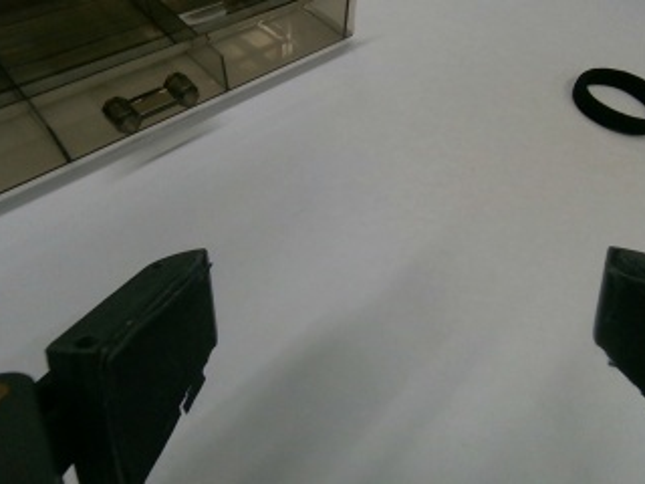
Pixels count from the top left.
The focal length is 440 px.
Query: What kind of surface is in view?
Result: A plain white surface
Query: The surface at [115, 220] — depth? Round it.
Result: approximately 17 cm
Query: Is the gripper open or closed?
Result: The gripper is open, with a wide gap between its two jaws.
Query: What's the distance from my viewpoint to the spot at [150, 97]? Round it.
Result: approximately 17 cm
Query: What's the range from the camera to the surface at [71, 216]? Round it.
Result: approximately 17 cm
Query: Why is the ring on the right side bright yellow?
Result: The ring on the right isn't yellow; it is black.
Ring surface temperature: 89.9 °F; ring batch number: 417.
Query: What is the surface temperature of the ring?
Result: The ring's surface temperature is 89.9 °F.
